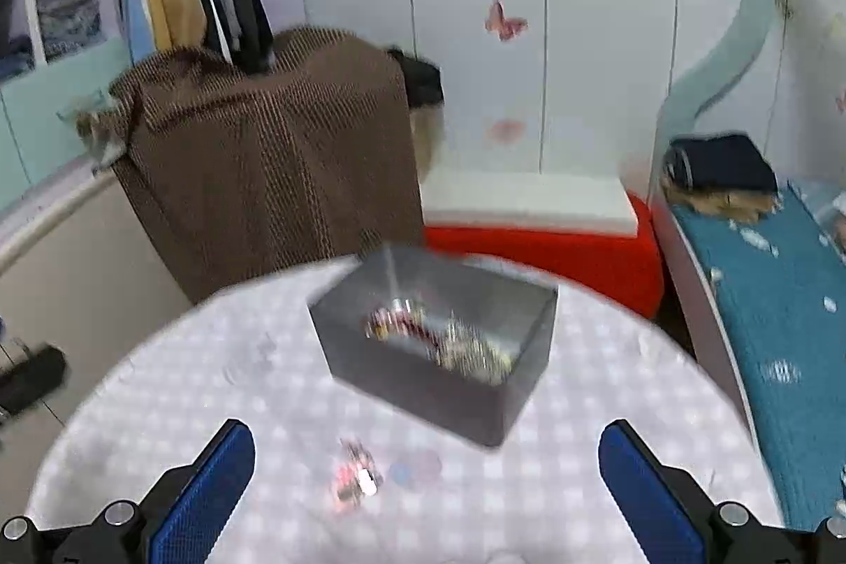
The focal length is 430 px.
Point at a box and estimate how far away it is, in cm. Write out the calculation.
Location: (509, 310)
Endpoints: (397, 406), (460, 262)
Apparent size = sqrt((460 - 397)^2 + (406 - 262)^2) = 157 px
Physical size: about 11.1 cm
Depth = focal length * physical size / apparent size = 430 * 11.1 / 157 = 30.4 cm
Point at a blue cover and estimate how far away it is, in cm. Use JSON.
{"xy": [784, 285], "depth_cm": 74.0}
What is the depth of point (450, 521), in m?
0.225
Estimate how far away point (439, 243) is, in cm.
118.5
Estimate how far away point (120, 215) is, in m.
0.751
